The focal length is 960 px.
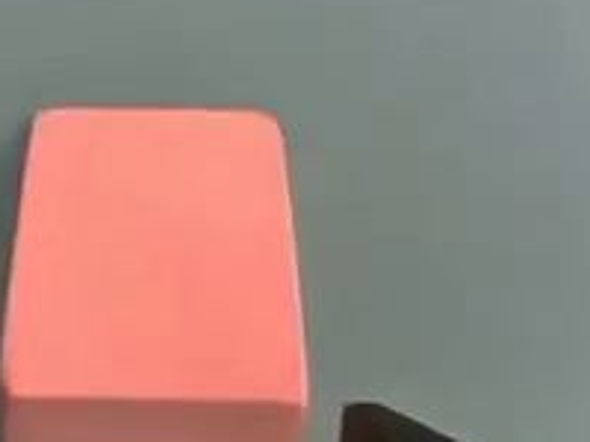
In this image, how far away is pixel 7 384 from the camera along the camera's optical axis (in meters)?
0.082

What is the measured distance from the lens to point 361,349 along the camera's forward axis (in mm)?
123

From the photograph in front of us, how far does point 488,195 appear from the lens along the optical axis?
12.5 cm

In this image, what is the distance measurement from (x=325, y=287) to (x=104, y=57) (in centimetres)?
3.9

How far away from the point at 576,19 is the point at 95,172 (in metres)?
0.062

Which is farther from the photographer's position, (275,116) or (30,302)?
(275,116)

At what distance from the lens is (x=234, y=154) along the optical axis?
0.349ft

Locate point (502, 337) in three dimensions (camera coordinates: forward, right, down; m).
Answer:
(0.126, 0.025, 0.015)

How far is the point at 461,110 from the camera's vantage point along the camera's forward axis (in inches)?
4.91

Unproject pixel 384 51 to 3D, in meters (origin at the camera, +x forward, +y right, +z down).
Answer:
(0.123, 0.010, -0.020)

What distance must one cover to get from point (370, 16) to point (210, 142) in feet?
0.094

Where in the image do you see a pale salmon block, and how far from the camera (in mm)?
[148,372], 84 mm

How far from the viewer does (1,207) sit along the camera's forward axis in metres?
0.116

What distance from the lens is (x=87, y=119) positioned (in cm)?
10.7

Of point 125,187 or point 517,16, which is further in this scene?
point 517,16

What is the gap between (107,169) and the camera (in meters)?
0.102

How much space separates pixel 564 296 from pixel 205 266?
0.053m

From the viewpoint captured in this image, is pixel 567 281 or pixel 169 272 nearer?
pixel 169 272
